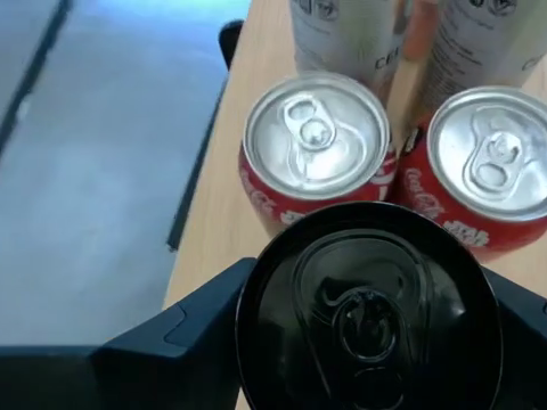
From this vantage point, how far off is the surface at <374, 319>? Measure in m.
roughly 0.071 meters
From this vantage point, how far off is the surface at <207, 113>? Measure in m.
roughly 1.513 meters
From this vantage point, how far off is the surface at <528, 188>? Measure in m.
roughly 0.117 meters
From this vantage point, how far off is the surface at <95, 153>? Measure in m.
roughly 1.500 meters
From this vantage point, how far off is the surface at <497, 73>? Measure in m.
roughly 0.164 meters
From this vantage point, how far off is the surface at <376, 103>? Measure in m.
roughly 0.136 meters
